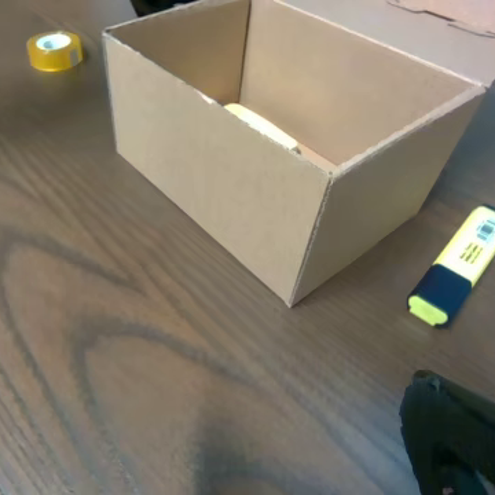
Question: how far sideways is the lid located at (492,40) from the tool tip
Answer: Right 217 mm.

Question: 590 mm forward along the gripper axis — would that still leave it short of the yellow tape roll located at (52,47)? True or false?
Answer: False.

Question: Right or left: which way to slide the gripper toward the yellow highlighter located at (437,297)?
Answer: Right.

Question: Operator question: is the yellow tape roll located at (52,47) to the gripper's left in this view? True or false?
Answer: True.

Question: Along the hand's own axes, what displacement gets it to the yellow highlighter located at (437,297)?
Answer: Right 145 mm / down 61 mm / forward 147 mm.

